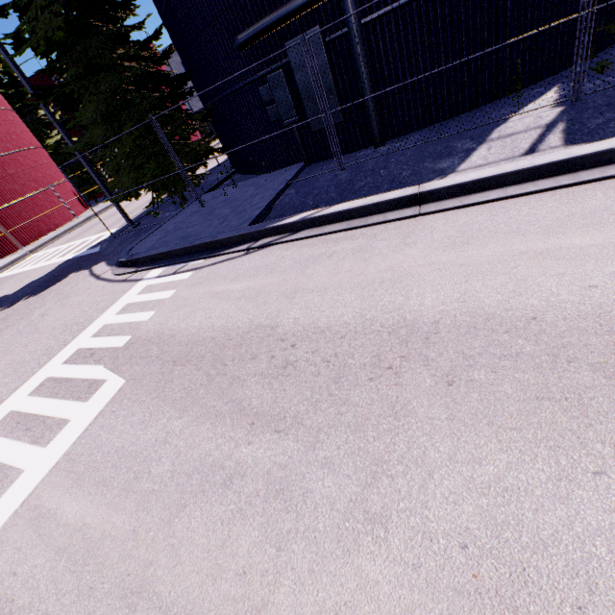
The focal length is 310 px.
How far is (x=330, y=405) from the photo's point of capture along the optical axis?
3029 millimetres

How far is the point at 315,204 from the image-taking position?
791 centimetres

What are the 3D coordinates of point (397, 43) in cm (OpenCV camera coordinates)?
(237, -696, 812)

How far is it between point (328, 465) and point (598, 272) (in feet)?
10.8

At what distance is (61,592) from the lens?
2.55m

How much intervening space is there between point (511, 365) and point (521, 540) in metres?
1.33

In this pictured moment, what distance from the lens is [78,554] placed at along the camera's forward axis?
2.76 metres

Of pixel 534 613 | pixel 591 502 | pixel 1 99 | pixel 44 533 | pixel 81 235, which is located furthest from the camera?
pixel 1 99

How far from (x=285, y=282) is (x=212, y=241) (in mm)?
3373

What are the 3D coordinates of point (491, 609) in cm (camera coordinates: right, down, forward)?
(99, 163, 166)

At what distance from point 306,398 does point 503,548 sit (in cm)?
187

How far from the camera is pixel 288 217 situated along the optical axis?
6.87 m

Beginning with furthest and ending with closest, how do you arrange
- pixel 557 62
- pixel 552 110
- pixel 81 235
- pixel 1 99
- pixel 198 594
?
pixel 1 99 → pixel 81 235 → pixel 557 62 → pixel 552 110 → pixel 198 594

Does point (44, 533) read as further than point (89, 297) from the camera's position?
No

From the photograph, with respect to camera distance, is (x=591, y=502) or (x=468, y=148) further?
(x=468, y=148)

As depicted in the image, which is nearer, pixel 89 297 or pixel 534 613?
pixel 534 613

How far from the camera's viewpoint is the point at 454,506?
206cm

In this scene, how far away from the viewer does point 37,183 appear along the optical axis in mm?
26047

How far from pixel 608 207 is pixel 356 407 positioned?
13.3ft

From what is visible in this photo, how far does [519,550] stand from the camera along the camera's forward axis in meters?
1.80

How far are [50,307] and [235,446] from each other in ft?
30.9

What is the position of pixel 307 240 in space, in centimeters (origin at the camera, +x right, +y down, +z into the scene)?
(-1, -136, 627)

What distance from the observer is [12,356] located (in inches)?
283
